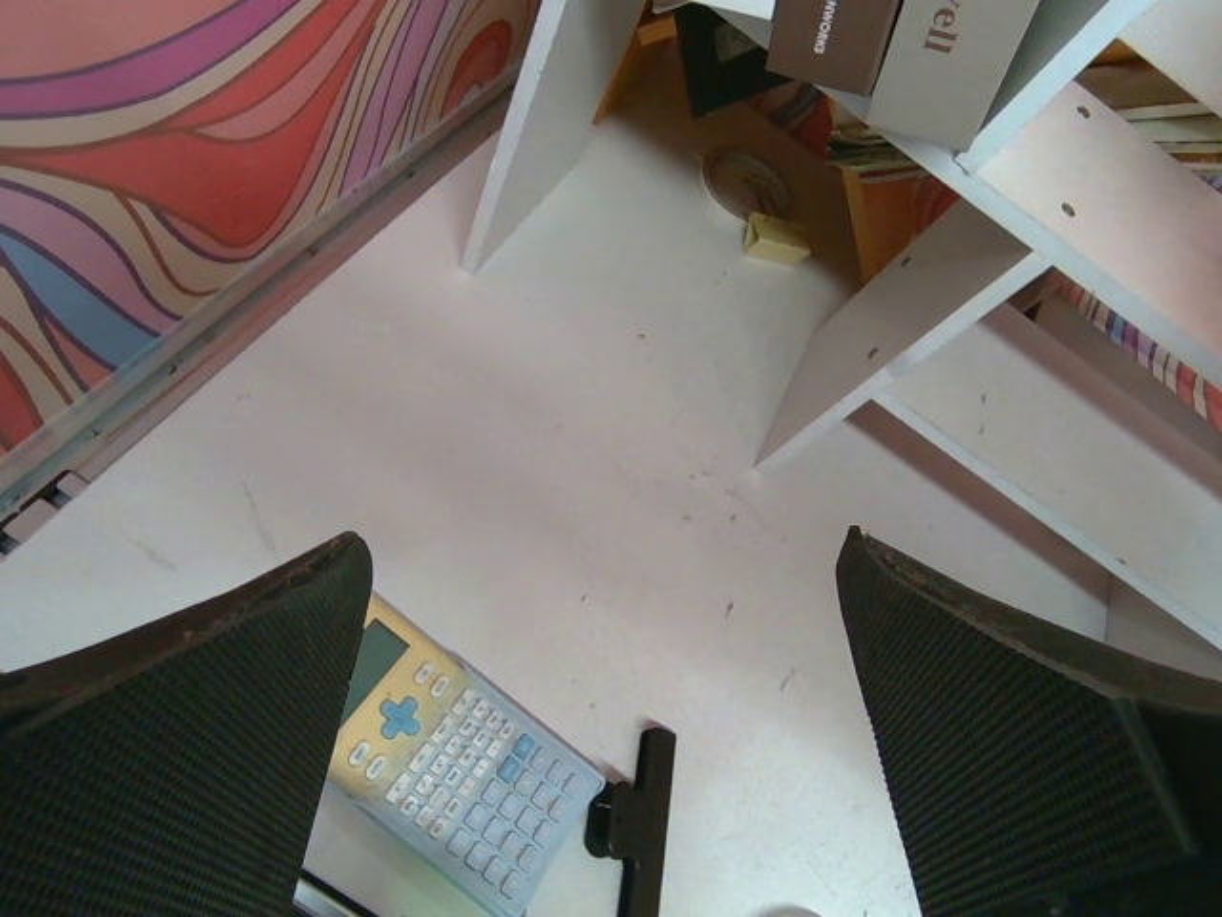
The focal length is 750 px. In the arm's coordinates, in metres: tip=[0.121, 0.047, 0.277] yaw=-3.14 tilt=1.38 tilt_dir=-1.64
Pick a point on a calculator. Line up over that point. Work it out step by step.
Calculator: pixel (440, 755)
Where the gripper would land: (410, 729)
Gap right in the picture ≈ 0.015 m
Gap up in the picture ≈ -0.011 m
Picture right, in the arm's axes = (cos(yaw), sin(yaw)) = (cos(-3.14), sin(-3.14)) = (-1.000, -0.002)
Picture up, in the arm's axes = (-sin(yaw), cos(yaw)) = (0.002, -1.000)
Move = gap right · picture right + gap up · picture up = 0.015 · (-1.000, -0.002) + (-0.011) · (0.002, -1.000) = (-0.015, 0.011) m
New position = tip + move = (0.121, 0.047) + (-0.015, 0.011) = (0.106, 0.058) m
Distance to move = √((-0.015)² + 0.011²) = 0.019 m
Lined up before moving (within 0.02 m)? 0.019 < 0.02, so yes
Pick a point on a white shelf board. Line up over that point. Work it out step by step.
White shelf board: pixel (1003, 400)
Where the gripper would land: (410, 729)
Gap right in the picture ≈ 0.321 m
Gap up in the picture ≈ 0.196 m
Picture right, in the arm's axes = (cos(yaw), sin(yaw)) = (cos(-3.14), sin(-3.14)) = (-1.000, -0.002)
Picture up, in the arm's axes = (-sin(yaw), cos(yaw)) = (0.002, -1.000)
Move = gap right · picture right + gap up · picture up = 0.321 · (-1.000, -0.002) + 0.196 · (0.002, -1.000) = (-0.321, -0.197) m
New position = tip + move = (0.121, 0.047) + (-0.321, -0.197) = (-0.200, -0.150) m
Distance to move = √((-0.321)² + (-0.197)²) = 0.377 m
Lined up before moving (within 0.02 m)? 0.377 ≥ 0.02, so no
